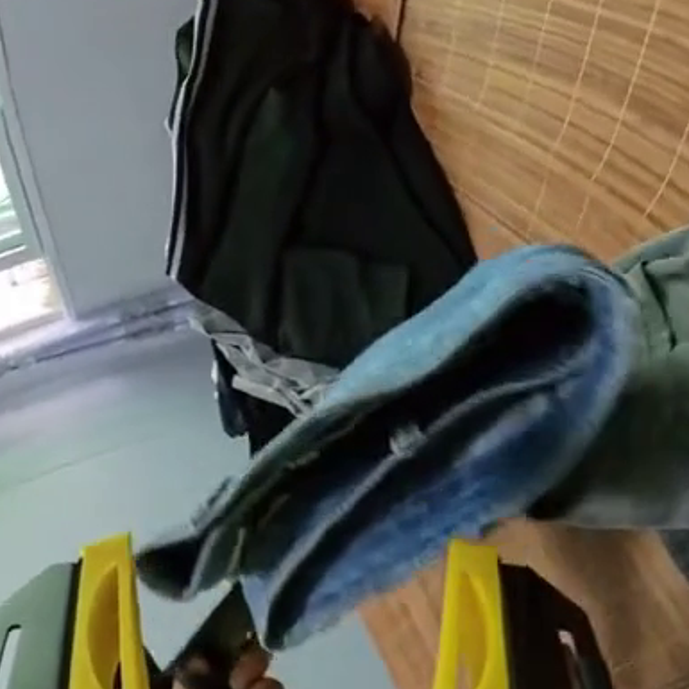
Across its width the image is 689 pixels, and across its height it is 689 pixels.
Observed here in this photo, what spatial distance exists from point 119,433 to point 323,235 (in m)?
1.673

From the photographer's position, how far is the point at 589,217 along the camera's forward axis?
397mm

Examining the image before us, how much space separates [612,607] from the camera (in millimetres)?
389

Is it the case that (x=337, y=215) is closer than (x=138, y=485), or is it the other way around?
(x=337, y=215)

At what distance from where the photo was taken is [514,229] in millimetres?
480

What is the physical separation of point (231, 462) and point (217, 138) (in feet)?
4.967

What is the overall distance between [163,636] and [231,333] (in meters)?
1.004

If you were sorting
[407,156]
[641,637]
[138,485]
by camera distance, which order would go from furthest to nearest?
1. [138,485]
2. [407,156]
3. [641,637]

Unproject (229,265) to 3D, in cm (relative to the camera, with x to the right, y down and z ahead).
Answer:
(-15.5, -11.5, 71.3)

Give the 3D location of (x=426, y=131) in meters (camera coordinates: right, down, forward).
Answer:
(0.091, -0.245, 0.570)

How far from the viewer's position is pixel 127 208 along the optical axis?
1.955 meters

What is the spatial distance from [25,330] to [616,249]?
2423 mm

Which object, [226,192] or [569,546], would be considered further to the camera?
[226,192]

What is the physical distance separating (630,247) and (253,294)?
48.7 centimetres

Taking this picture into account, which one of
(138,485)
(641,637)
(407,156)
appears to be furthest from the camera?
(138,485)

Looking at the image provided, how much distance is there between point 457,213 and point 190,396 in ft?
5.968

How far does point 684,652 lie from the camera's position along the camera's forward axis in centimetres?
31.5

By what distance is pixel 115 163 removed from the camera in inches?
71.61

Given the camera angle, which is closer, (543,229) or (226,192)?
(543,229)

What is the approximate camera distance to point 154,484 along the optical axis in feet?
5.920

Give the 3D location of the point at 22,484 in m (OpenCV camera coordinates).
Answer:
(-1.302, 0.460, 1.717)

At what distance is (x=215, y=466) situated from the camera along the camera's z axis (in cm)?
189.5

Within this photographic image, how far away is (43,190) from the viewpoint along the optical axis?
1761mm
